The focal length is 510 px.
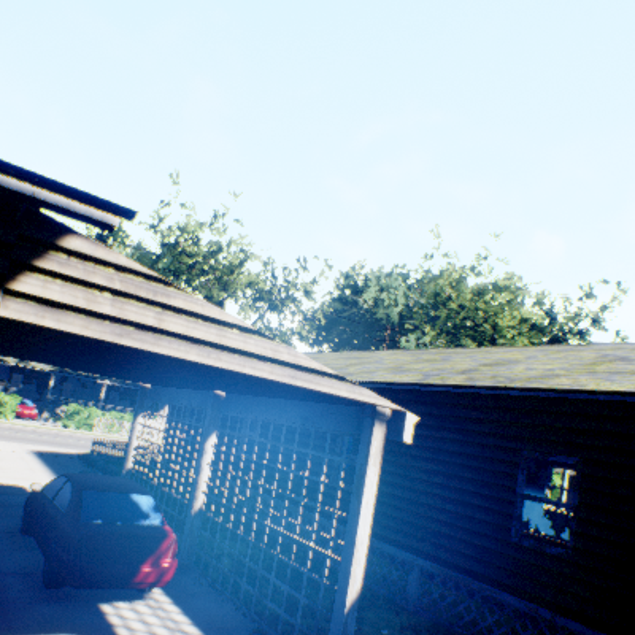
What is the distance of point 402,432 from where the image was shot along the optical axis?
6.75 m

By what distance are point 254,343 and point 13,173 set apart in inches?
115

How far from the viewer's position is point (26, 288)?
4137 mm

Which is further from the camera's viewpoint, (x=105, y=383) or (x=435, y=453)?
(x=105, y=383)

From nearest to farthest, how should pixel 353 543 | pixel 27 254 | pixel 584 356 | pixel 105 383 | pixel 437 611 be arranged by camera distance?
1. pixel 27 254
2. pixel 353 543
3. pixel 437 611
4. pixel 584 356
5. pixel 105 383

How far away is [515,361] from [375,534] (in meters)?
5.04

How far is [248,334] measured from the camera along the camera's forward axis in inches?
213

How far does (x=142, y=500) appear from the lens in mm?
8567

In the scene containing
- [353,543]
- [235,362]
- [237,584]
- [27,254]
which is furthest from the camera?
[237,584]

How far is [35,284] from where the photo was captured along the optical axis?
418 centimetres

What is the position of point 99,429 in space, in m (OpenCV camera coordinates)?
(-17.02, 8.80, 37.44)

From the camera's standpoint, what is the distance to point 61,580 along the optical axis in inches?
283

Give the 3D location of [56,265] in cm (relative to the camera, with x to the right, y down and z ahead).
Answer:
(-228, -43, 430)

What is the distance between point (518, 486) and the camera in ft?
29.7

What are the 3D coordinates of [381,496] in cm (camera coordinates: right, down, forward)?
(144, 412, 1139)

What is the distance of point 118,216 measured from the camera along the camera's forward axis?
11.3ft

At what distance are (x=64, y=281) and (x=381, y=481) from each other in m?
9.06

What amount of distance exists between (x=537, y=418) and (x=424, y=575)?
3919 mm

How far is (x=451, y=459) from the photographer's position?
10273 millimetres

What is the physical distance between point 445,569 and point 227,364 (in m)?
7.02

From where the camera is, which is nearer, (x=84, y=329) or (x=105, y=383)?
(x=84, y=329)

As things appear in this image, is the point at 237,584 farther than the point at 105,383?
No

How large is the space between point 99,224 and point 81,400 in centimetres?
5096
